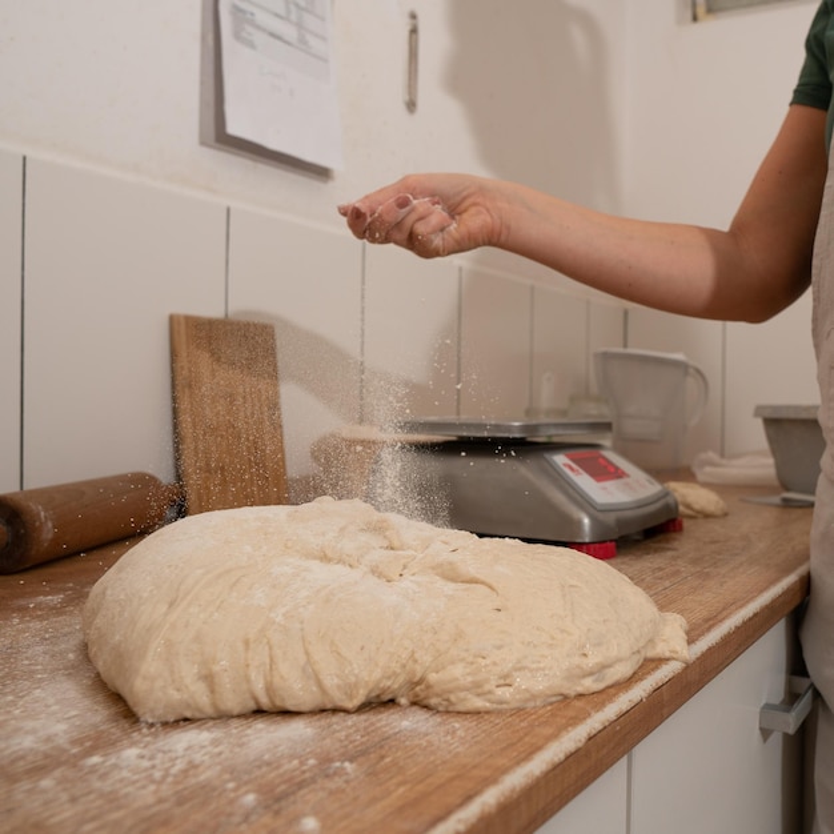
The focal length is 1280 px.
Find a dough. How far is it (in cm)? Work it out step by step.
Position in the image: (360, 616)
Opposite edges: (88, 610), (685, 626)
Size in pixels = sqrt((685 - 88)^2 + (626 - 610)^2) = 597 px
Real size ≈ 46.6 cm
Distance from the camera = focal length * real size / size in pixels = 1280 * 46.6 / 597 = 99.9 cm
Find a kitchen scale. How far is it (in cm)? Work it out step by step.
Position in the image: (529, 481)
Opposite edges: (388, 460), (676, 508)
Size in pixels = sqrt((676 - 388)^2 + (508 - 460)^2) = 292 px
Real size ≈ 30.8 cm
Distance from the camera = focal length * real size / size in pixels = 1280 * 30.8 / 292 = 135.0 cm
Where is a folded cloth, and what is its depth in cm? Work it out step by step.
Position in the image: (736, 469)
Opposite edges: (692, 466), (776, 470)
Size in pixels = sqrt((776 - 692)^2 + (470 - 466)^2) = 84 px
Real size ≈ 13.3 cm
Distance from the camera = focal length * real size / size in pixels = 1280 * 13.3 / 84 = 202.7 cm
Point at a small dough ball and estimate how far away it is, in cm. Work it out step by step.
Position in the image: (697, 500)
Opposite edges: (666, 485), (726, 513)
Size in pixels = sqrt((726 - 666)^2 + (513 - 485)^2) = 66 px
Real size ≈ 8.5 cm
Distance from the camera = focal length * real size / size in pixels = 1280 * 8.5 / 66 = 164.8 cm
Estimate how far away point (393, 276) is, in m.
1.708
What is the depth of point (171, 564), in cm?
103.5
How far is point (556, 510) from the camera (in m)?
1.323
